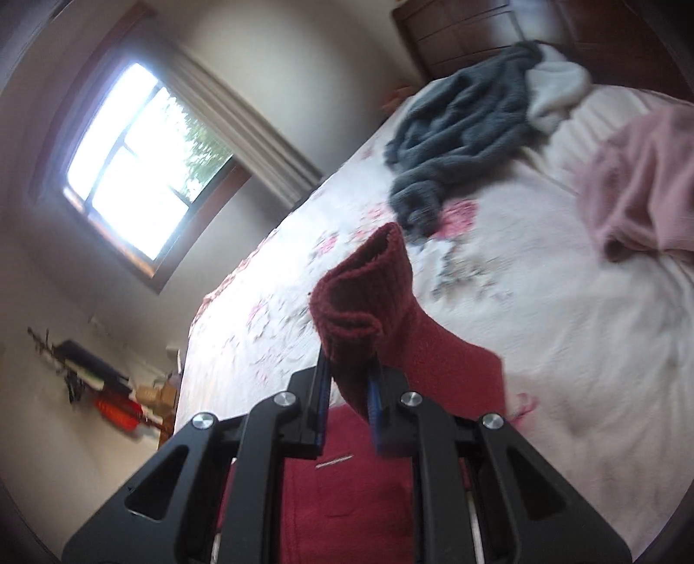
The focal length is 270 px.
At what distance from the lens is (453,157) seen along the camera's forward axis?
1.585ft

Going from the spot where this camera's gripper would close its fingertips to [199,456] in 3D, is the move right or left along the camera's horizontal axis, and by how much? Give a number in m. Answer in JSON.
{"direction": "left", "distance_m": 0.041}

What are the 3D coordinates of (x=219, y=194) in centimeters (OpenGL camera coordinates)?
(-91.1, 64.0, -164.6)

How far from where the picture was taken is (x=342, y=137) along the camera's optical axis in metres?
1.537

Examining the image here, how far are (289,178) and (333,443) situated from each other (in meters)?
1.535

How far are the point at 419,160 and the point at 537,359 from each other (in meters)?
0.494

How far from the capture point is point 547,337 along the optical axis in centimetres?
25.9

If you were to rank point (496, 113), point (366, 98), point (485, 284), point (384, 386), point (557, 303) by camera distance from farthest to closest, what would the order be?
1. point (366, 98)
2. point (496, 113)
3. point (485, 284)
4. point (557, 303)
5. point (384, 386)

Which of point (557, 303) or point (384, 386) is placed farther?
point (557, 303)

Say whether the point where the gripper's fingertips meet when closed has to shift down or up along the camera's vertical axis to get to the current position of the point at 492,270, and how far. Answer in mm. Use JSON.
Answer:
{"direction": "up", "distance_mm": 59}

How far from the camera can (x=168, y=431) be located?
1728 mm

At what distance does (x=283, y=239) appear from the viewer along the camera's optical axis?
1178 millimetres

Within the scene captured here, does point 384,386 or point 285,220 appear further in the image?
point 285,220

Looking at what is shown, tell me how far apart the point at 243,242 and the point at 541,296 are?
6.315ft

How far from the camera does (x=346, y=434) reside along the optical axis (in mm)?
380

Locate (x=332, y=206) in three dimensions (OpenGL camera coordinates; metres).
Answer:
(-0.062, 0.304, -1.000)

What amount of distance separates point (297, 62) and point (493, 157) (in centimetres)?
152.8

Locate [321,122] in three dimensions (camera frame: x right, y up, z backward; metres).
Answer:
(-0.172, 1.025, -1.460)

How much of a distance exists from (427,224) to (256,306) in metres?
0.731

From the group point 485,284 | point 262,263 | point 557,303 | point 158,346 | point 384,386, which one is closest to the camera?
point 384,386

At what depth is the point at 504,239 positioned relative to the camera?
385 millimetres

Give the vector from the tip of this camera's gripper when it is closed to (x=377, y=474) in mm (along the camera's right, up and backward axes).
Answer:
(38, -223, -167)

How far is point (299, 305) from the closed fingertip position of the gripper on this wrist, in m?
0.664

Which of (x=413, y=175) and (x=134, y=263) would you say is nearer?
(x=413, y=175)

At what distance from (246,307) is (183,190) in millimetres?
1303

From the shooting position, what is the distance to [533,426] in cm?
21.2

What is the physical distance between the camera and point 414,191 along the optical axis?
516mm
